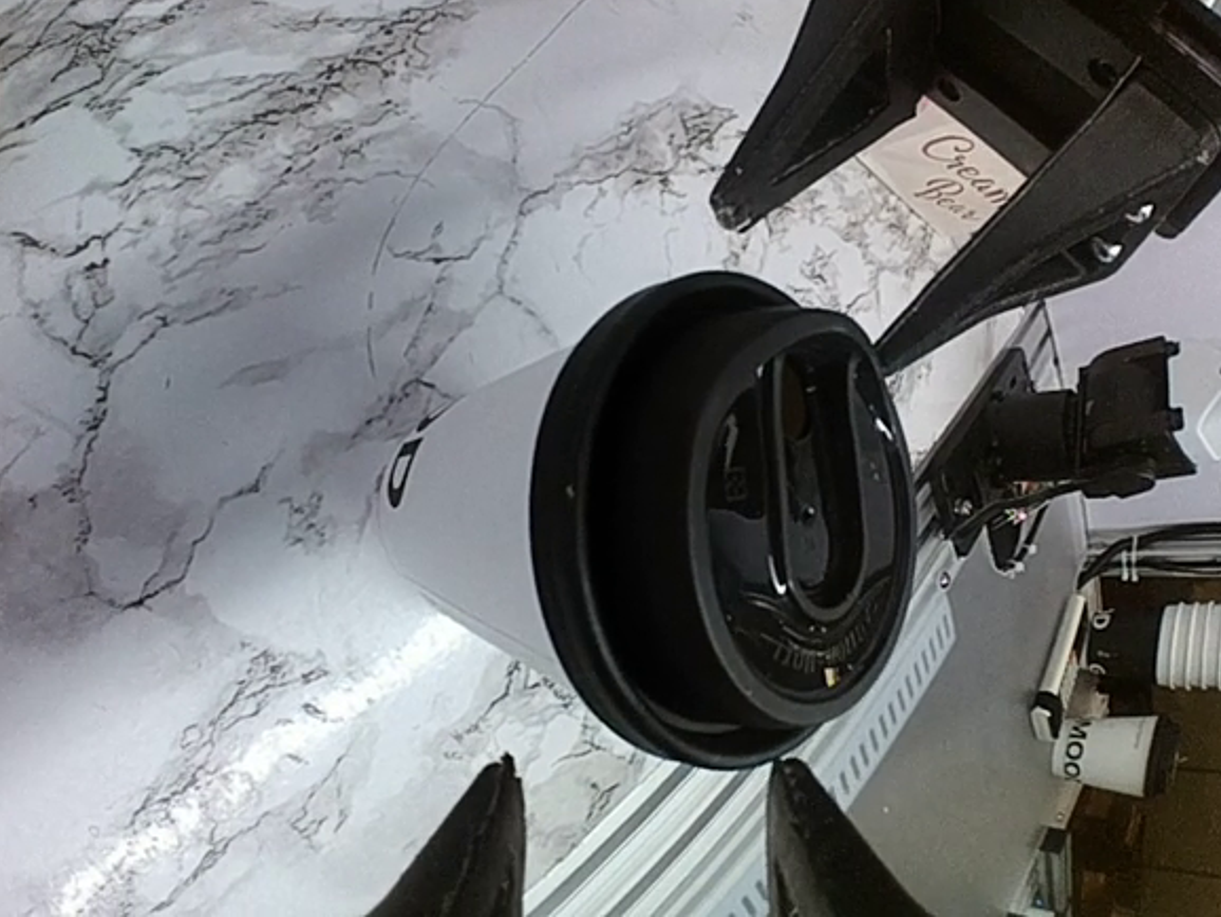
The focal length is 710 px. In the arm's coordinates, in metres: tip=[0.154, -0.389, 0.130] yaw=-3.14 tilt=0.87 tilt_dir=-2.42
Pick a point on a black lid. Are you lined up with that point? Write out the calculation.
Black lid: at (725, 503)
Going straight down, the gripper lands at: (361, 650)
Gap right in the image ≈ 0.011 m
Gap up in the image ≈ 0.043 m
Image right, in the arm's axes = (cos(yaw), sin(yaw)) = (cos(-3.14), sin(-3.14)) = (-1.000, -0.002)
Image up, in the arm's axes = (-sin(yaw), cos(yaw)) = (0.002, -1.000)
Move = gap right × image right + gap up × image up = 0.011 × (-1.000, -0.002) + 0.043 × (0.002, -1.000) = (-0.011, -0.043) m
New position = tip + move = (0.154, -0.389) + (-0.011, -0.043) = (0.143, -0.432) m
Distance to move = √((-0.011)² + (-0.043)²) = 0.044 m
Lined up (within 0.02 m)? 0.044 ≥ 0.02, so no
